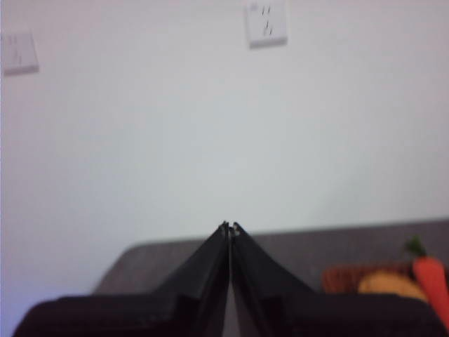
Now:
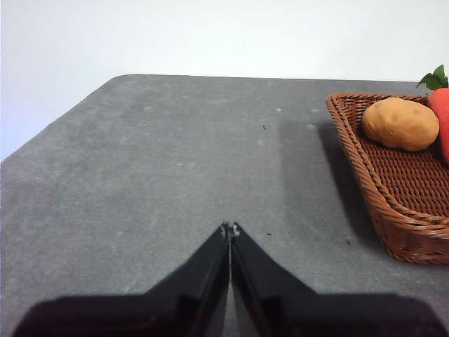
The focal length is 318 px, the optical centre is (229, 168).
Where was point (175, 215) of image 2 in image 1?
out of view
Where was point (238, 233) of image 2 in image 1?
on the gripper
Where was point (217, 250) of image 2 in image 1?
on the gripper
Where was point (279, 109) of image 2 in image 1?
hidden
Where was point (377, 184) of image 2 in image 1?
out of view
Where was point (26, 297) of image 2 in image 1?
out of view
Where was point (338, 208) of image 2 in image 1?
out of view
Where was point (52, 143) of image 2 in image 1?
out of view
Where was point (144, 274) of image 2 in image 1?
out of view
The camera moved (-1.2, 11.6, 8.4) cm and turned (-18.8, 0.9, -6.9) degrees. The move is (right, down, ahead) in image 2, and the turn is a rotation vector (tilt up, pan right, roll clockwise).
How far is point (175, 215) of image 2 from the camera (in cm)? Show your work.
Match in image 1: out of view, so can't triangulate
Depth ≈ 32.8 cm
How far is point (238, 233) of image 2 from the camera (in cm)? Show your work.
Match in image 1: it moves with the camera, so can't triangulate
Depth ≈ 11.9 cm
